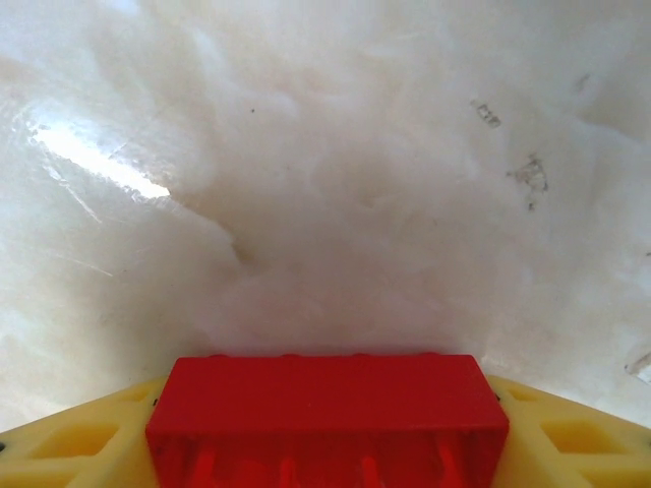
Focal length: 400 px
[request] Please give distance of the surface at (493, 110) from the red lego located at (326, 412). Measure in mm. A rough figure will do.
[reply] It comes to 63 millimeters.
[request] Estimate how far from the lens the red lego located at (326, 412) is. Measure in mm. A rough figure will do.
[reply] Around 73 millimeters.
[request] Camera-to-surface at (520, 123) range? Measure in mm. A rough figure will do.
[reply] About 73 millimeters from the camera.
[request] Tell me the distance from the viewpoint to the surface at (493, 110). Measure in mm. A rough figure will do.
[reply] Close to 72 millimeters.
